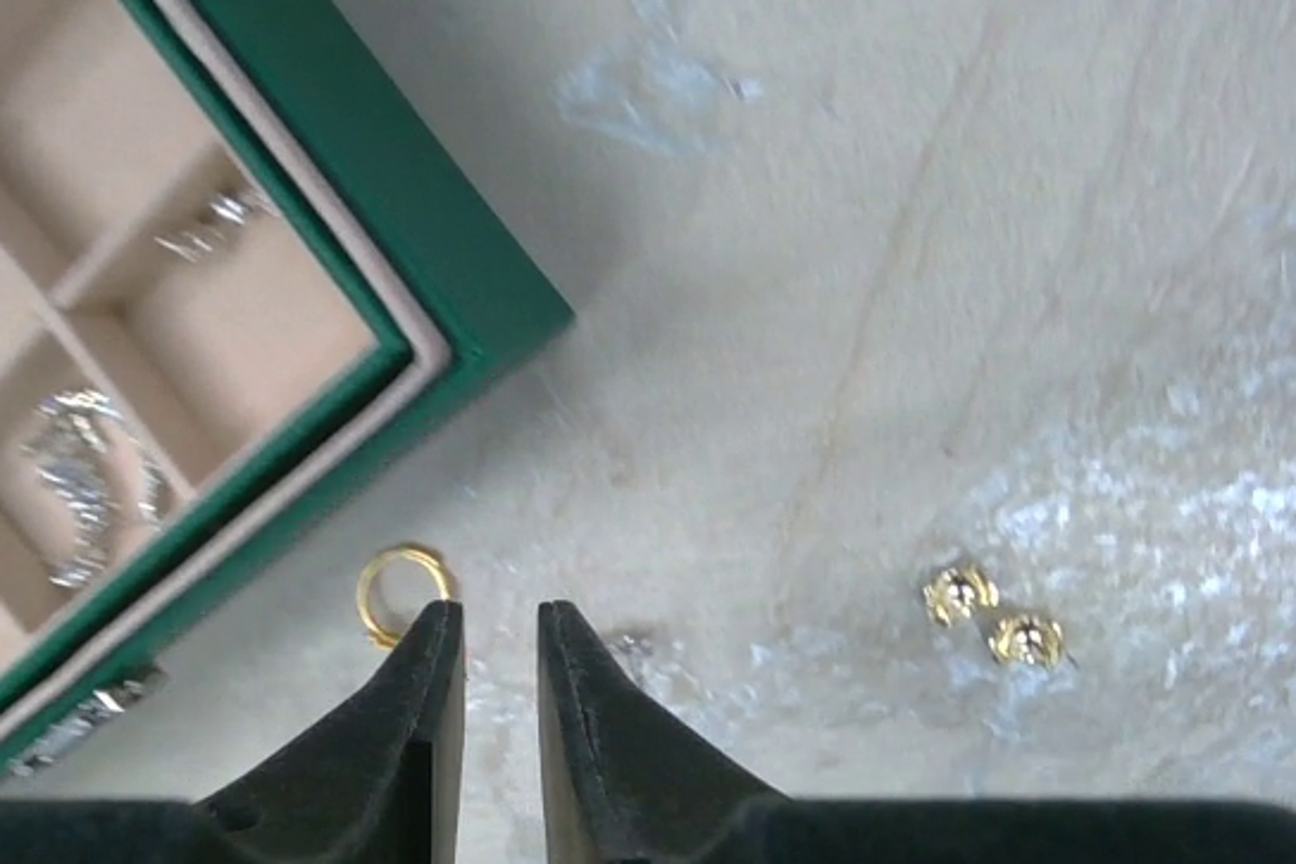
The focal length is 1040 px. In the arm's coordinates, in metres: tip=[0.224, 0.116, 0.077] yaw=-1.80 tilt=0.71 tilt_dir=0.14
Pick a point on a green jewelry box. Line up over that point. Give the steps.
Green jewelry box: at (136, 82)
Where the gripper would land: (601, 511)
Offset right in the picture ≈ -0.070 m
Offset up in the picture ≈ 0.079 m
Picture right, in the arm's axes = (cos(yaw), sin(yaw)) = (cos(-1.80), sin(-1.80)) = (-0.227, -0.974)
Picture up, in the arm's axes = (-sin(yaw), cos(yaw)) = (0.974, -0.227)
Move = offset right * picture right + offset up * picture up = -0.070 * (-0.227, -0.974) + 0.079 * (0.974, -0.227) = (0.093, 0.050) m
Goal = tip + move = (0.224, 0.116) + (0.093, 0.050) = (0.317, 0.166) m
Distance to move = sqrt(0.093^2 + 0.050^2) = 0.106 m
Lined up to begin with (within 0.02 m)? 0.106 >= 0.02, so no
